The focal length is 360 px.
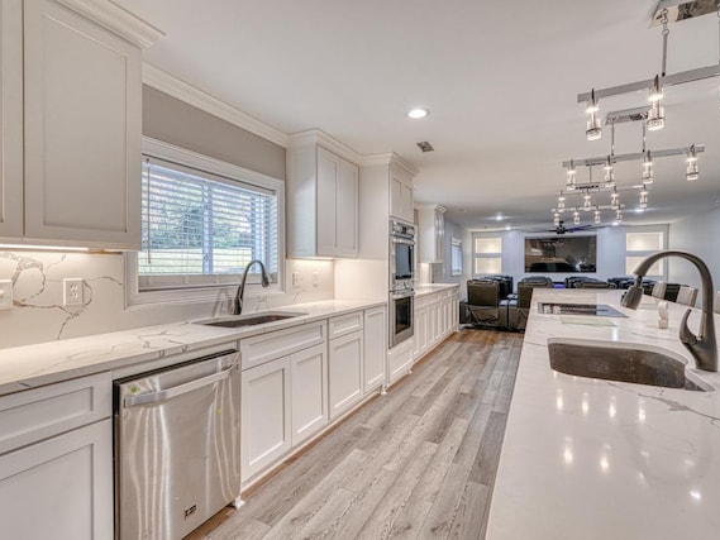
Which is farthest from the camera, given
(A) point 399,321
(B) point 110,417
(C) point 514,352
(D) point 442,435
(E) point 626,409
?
(C) point 514,352

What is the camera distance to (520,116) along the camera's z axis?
2.75 m

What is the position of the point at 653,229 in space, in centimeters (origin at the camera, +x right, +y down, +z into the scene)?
(775, -107, 1005)

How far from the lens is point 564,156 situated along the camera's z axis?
378 centimetres

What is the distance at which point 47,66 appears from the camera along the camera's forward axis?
52.4 inches

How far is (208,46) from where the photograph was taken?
1.79 meters

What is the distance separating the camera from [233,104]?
2.44 metres

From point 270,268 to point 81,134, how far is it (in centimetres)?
167

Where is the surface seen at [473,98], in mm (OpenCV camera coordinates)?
(740, -1128, 2428)

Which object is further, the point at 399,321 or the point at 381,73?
the point at 399,321

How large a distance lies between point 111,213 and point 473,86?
83.2 inches

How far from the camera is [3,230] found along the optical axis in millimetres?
1219

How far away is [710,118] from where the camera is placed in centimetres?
286

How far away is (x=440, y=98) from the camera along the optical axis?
242 cm

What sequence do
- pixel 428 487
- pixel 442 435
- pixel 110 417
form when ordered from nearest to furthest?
pixel 110 417 → pixel 428 487 → pixel 442 435

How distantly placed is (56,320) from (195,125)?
1400 mm

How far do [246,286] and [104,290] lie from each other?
3.31 ft

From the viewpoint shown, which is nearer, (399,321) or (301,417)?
(301,417)

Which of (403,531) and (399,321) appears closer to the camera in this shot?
(403,531)

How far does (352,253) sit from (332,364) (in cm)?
122

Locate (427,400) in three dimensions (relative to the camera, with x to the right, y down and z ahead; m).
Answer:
(0.61, 1.20, 3.41)

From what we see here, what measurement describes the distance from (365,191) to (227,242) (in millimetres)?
1602

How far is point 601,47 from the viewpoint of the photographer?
1.86 metres
